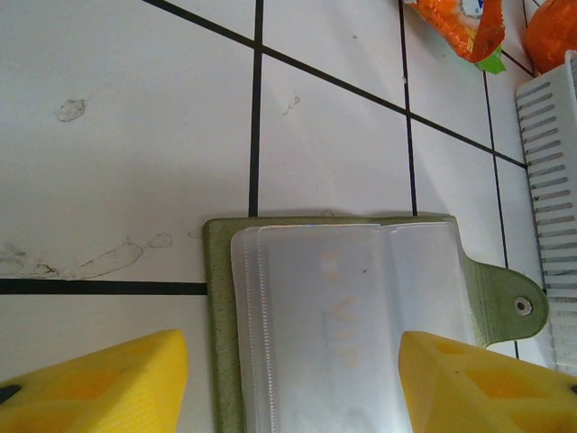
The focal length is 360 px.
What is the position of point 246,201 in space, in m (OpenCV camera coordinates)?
(-0.015, -0.006, 0.134)

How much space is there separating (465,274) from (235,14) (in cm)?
17.2

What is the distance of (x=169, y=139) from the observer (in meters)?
0.120

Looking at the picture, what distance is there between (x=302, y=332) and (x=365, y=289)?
0.035 meters

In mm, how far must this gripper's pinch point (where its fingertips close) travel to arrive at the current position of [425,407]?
34

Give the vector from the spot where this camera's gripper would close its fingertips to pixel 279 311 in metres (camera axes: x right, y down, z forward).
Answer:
(-0.004, -0.002, 0.029)

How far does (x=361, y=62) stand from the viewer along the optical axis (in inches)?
7.35

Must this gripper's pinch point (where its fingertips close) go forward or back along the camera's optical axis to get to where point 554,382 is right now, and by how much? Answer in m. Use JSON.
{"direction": "back", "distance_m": 0.029}

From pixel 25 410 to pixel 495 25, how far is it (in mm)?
271

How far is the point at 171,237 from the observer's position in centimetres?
11.6

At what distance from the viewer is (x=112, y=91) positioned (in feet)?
0.368

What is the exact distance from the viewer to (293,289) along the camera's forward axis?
0.127 metres

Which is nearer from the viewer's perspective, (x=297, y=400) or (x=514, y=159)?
(x=297, y=400)

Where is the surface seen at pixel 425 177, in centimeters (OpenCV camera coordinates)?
(8.0, -2.4, 20.4)

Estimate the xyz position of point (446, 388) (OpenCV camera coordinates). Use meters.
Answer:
(0.031, 0.033, 0.068)

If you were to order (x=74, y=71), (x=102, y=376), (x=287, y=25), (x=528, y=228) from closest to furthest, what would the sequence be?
(x=102, y=376), (x=74, y=71), (x=287, y=25), (x=528, y=228)

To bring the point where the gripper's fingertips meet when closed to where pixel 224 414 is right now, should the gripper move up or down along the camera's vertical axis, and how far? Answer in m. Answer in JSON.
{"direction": "down", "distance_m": 0.028}

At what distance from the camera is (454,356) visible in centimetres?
7.5

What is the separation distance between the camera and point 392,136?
0.192 m

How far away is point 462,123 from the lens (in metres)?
0.238

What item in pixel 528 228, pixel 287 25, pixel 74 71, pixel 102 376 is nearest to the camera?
pixel 102 376

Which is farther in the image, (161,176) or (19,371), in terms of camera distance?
(161,176)

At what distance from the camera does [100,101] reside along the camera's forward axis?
11.0 cm

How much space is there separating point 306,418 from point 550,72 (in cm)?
30.9

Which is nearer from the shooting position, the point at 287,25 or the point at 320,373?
the point at 320,373

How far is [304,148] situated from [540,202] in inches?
8.95

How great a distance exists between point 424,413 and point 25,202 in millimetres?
113
